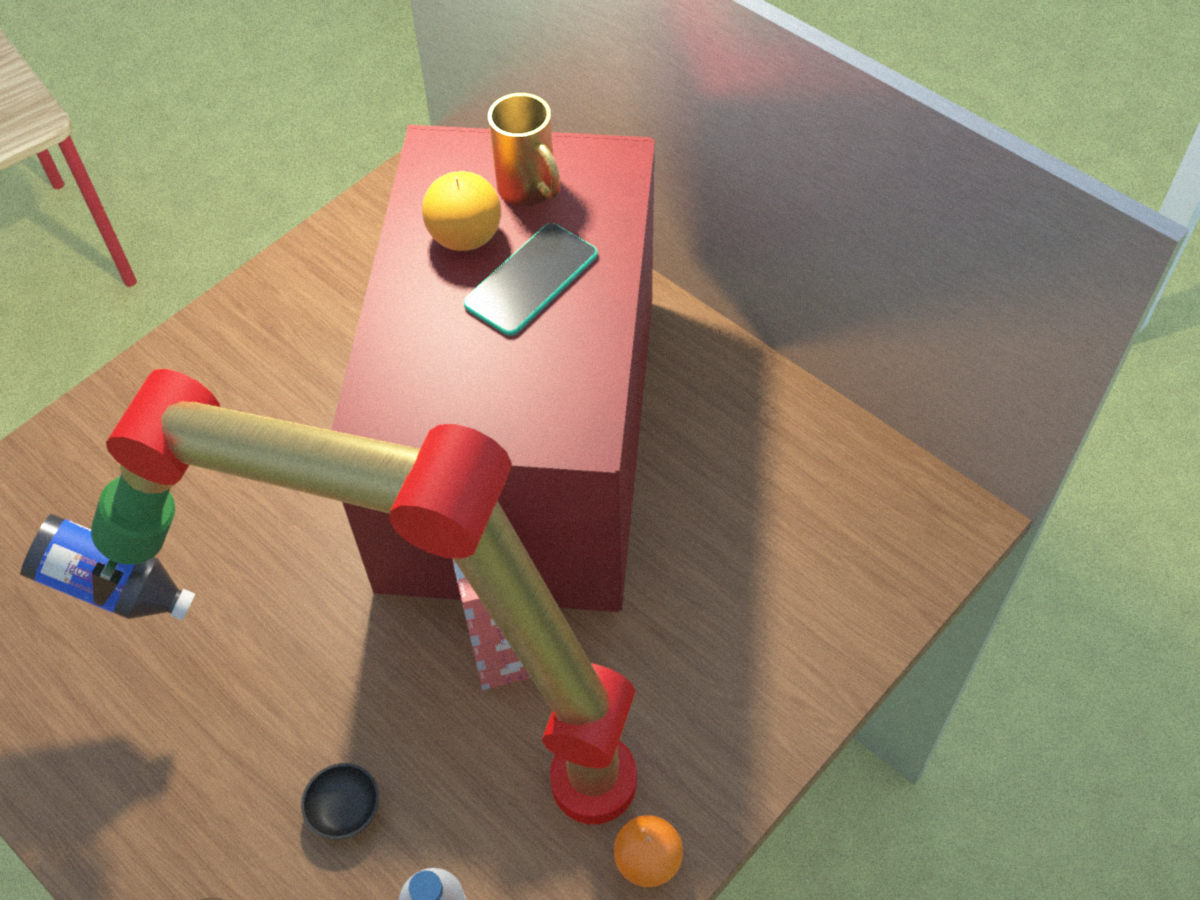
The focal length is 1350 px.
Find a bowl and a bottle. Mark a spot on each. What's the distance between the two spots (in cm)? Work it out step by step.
Bowl: pixel (340, 801), depth ≈ 142.1 cm
Bottle: pixel (74, 564), depth ≈ 134.4 cm
Difference in the image plane ≈ 35.8 cm
Depth difference = 142.1 - 134.4 = 7.7 cm
Straight-line distance = sqrt(difference in the image plane^2 + depth difference^2) = sqrt(35.8^2 + 7.7^2) = 36.6 cm
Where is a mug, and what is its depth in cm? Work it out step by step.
Location: (523, 154)
Edges: (517, 93), (531, 205)
Span in the image = sqrt((531 - 517)^2 + (205 - 93)^2) = 113 px
Real span ≈ 12.0 cm
Depth = focal length * real span / span in the image = 1350 * 12.0 / 113 = 143.4 cm
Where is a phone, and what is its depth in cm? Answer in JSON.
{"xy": [530, 279], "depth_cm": 142.8}
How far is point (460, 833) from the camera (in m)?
1.403
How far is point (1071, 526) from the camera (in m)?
2.591
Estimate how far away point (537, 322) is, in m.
1.405
